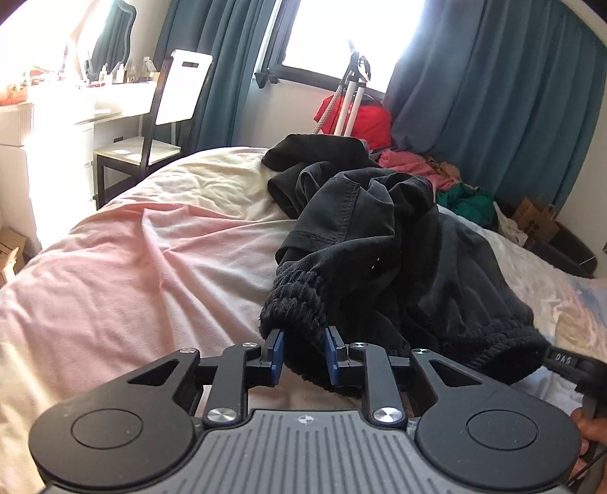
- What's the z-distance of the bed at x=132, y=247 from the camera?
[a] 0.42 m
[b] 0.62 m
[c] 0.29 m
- c
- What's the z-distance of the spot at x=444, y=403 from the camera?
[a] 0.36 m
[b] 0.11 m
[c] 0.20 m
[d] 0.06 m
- d
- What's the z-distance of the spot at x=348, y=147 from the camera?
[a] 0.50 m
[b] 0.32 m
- a
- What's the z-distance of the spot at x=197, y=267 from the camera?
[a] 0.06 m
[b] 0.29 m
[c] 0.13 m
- b
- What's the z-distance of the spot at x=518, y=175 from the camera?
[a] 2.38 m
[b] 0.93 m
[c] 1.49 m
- c
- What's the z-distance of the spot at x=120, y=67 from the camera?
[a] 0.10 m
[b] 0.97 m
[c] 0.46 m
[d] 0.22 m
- b
